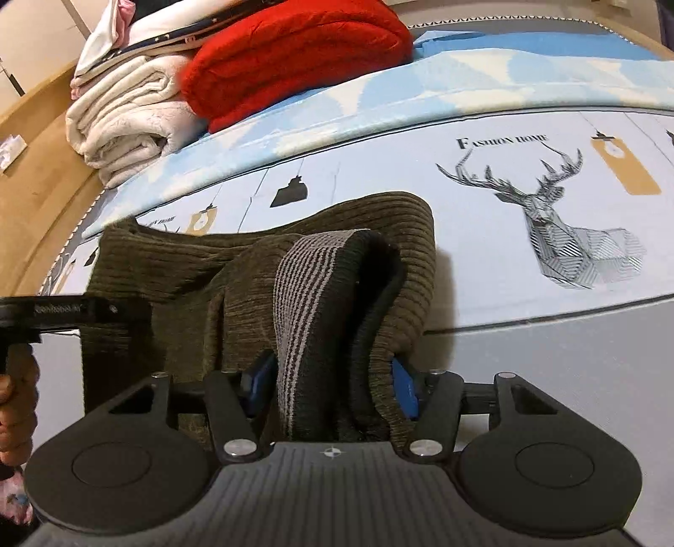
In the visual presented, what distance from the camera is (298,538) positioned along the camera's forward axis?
0.116ft

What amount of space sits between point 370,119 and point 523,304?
0.388 m

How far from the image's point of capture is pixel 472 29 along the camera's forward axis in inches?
25.84

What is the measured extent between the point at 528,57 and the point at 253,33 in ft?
1.954

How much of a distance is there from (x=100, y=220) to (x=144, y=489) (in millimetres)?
1031

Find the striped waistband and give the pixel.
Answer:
(303, 277)

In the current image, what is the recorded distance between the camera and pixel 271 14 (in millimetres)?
504

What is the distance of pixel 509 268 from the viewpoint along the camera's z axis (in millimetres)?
243

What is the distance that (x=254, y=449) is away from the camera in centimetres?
5.6

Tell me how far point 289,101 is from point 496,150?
0.527 m

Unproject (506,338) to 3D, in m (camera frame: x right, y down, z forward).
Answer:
(0.127, 0.041, 0.208)

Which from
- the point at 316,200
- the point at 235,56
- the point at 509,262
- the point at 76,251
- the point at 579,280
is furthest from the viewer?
the point at 76,251

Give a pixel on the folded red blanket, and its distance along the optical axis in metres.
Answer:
[294, 58], 0.578 metres

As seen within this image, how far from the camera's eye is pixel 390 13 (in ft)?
1.700

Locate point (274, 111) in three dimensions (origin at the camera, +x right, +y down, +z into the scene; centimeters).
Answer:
(-14.4, -40.4, 66.0)

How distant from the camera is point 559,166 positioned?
281 millimetres

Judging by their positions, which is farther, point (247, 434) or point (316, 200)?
point (316, 200)

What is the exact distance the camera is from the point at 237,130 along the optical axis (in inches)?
26.77

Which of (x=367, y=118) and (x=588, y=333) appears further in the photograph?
(x=367, y=118)
